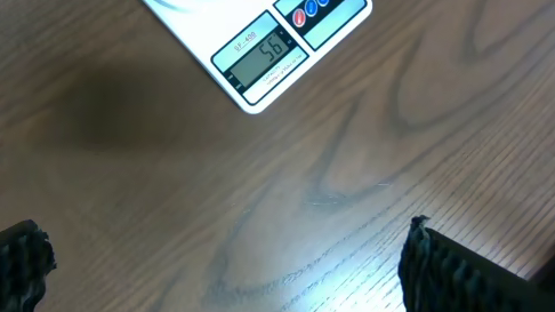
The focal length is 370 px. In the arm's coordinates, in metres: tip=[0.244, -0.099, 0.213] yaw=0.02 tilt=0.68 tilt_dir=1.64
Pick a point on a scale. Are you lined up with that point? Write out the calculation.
Scale: at (259, 31)
Where the gripper would land, going straight down: (235, 215)
Offset right in the image ≈ 0.020 m
Offset up in the image ≈ 0.155 m
Image right, in the arm's axes = (cos(yaw), sin(yaw)) = (cos(0.02), sin(0.02)) = (1.000, 0.020)
Image up, in the arm's axes = (-sin(yaw), cos(yaw)) = (-0.020, 1.000)
Move = offset right × image right + offset up × image up = 0.020 × (1.000, 0.020) + 0.155 × (-0.020, 1.000) = (0.017, 0.155) m
New position = tip + move = (0.244, -0.099) + (0.017, 0.155) = (0.261, 0.056) m
Distance to move = √(0.017² + 0.155²) = 0.156 m
Lined up (within 0.02 m)? 0.156 ≥ 0.02, so no
